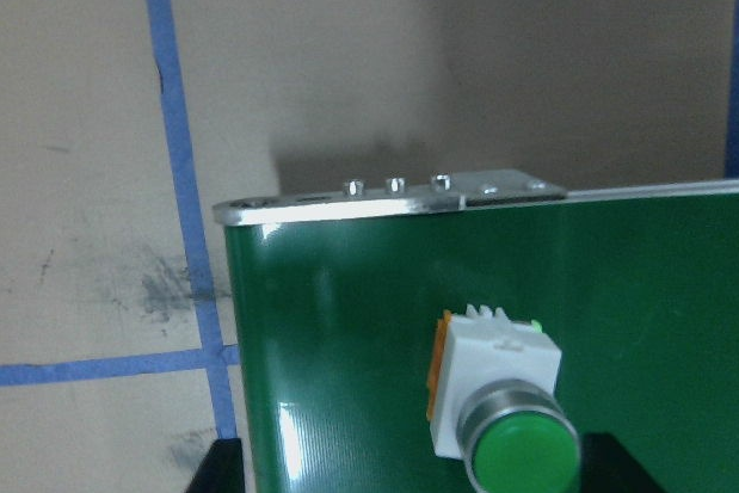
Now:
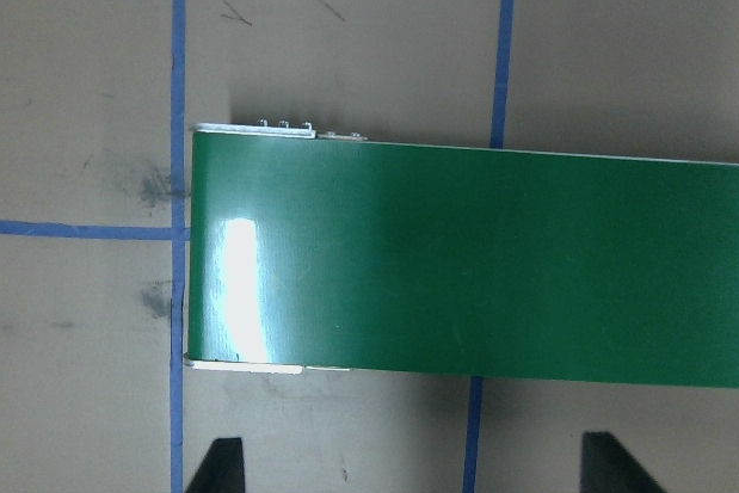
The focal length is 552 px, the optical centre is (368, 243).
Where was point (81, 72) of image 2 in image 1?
[7, 114]
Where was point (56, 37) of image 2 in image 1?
out of view
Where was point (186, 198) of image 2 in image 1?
[221, 304]
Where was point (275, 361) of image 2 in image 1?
out of view
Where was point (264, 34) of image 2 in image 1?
[314, 3]
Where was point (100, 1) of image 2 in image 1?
out of view
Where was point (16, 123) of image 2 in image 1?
out of view
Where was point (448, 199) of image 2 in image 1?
[724, 291]
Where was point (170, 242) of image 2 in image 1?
[203, 371]
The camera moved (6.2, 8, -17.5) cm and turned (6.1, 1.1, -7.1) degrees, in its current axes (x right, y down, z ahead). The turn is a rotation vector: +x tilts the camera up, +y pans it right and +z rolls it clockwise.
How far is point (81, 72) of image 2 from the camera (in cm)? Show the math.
Same point in image 1: (7, 114)
Lens distortion: small
Without the rotation = (7, 114) rotated by (-6.1, -1.1, 7.1) degrees = (15, 130)
Shift in x = 15 - 81 = -66 px
Pixels from centre = 15 - 368 = -353 px
Depth = (focal length × move right - pixels from centre × move ahead) / shift = (552 × 6.2 - (-353) × (-17.5)) / (-66) = (3422.4 - 6177.5) / (-66) = -2755.1 / (-66) = 41.7 cm
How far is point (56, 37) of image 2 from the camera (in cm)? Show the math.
Same point in image 1: out of view, so can't triangulate
Depth ≈ 41.1 cm
